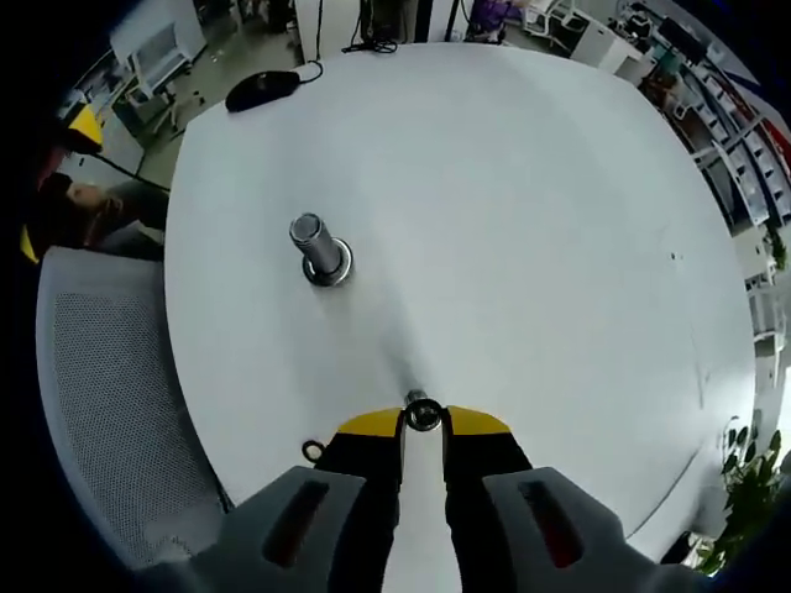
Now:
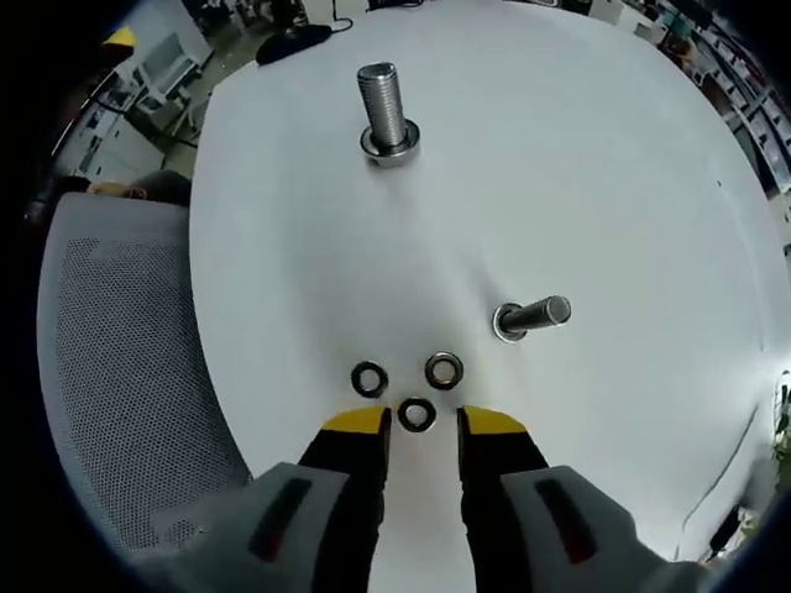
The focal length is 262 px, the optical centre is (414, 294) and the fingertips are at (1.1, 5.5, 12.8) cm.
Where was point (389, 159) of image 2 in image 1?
[328, 281]
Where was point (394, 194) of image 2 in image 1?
[333, 306]
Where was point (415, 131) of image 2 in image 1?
[349, 257]
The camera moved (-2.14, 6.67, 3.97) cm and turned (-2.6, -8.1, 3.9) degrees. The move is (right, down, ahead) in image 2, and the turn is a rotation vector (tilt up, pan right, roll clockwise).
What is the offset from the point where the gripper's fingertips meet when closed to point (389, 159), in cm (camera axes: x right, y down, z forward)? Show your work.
Match in image 1: (328, 281)
Lens distortion: too large to triangulate
Estimated depth ≈ 13.9 cm
Right of the camera ≈ -1.4 cm
Down from the camera ≈ -8.0 cm
Offset = (right, down, depth) - fingertips = (-1.4, -8.0, 13.9) - (1.1, 5.5, 12.8) = (-2.5, -13.5, 1.1) cm
Between the fingers? no
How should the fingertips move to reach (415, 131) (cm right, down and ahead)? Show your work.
Match in image 1: (349, 257)
Lens distortion: too large to triangulate
Estimated depth ≈ 13.5 cm
Right of the camera ≈ 0.1 cm
Down from the camera ≈ -9.8 cm
Offset = (right, down, depth) - fingertips = (0.1, -9.8, 13.5) - (1.1, 5.5, 12.8) = (-1.0, -15.3, 0.7) cm
Between the fingers? no
